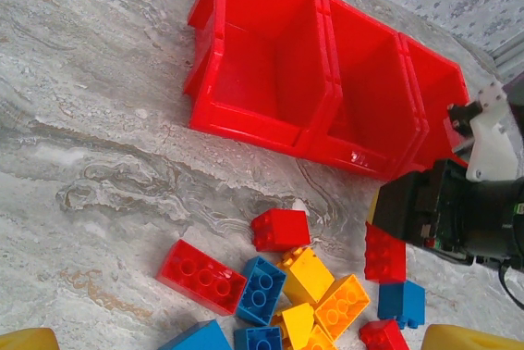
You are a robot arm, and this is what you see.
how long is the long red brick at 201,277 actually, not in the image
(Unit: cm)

It measures roughly 6.7 cm.

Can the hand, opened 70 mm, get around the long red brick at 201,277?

Yes

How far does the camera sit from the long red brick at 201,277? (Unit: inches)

Close to 11.0 in.

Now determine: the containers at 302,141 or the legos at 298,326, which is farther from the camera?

That's the containers.

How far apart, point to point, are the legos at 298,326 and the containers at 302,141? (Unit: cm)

roughly 17.0 cm

